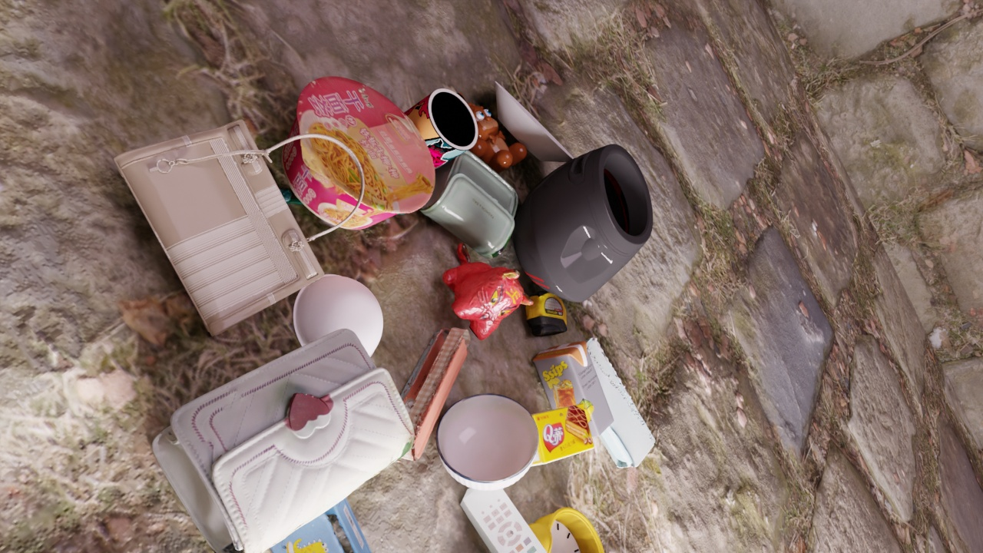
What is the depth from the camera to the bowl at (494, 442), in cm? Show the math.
Edges: (436, 442), (538, 442)
Physical size parallel to the image plane ≈ 12.0 cm
Apparent size = 538 − 436 = 102 px
Focal length ≈ 700 px
Distance from the camera = focal length × physical size / apparent size = 700 × 12.0 / 102 = 82.4 cm
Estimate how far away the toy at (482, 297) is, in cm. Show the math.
Edges: (457, 245), (508, 316)
Physical size parallel to the image plane ≈ 11.1 cm
Apparent size = √((508 − 457)² + (316 − 245)²) = 87 px
Distance from the camera = focal length × physical size / apparent size = 700 × 11.1 / 87 = 89.3 cm
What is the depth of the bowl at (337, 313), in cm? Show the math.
Edges: (293, 315), (383, 315)
Physical size parallel to the image plane ≈ 9.8 cm
Apparent size = 383 − 293 = 90 px
Distance from the camera = focal length × physical size / apparent size = 700 × 9.8 / 90 = 76.2 cm
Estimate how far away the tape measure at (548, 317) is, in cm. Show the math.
Edges: (546, 292), (546, 336)
Physical size parallel to the image plane ≈ 6.2 cm
Apparent size = 336 − 292 = 44 px
Distance from the camera = focal length × physical size / apparent size = 700 × 6.2 / 44 = 98.6 cm
